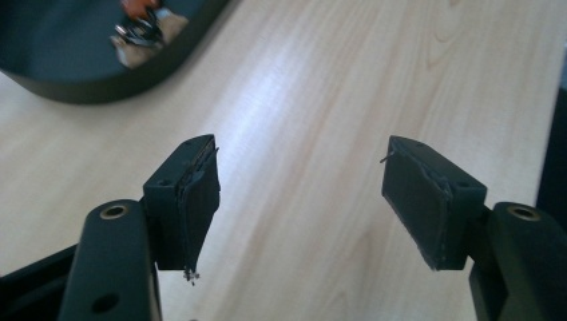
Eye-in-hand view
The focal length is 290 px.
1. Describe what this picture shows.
Two dark gripper fingers are spread open above a light wood-grain surface, with part of a dark tray holding a few small items at the top left.
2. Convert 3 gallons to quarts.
3 gallons is 12 quarts.
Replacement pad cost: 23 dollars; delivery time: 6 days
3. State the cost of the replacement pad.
23 dollars
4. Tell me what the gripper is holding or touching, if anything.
The gripper is open and isn't holding anything.
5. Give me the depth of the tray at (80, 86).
17.6 centimetres
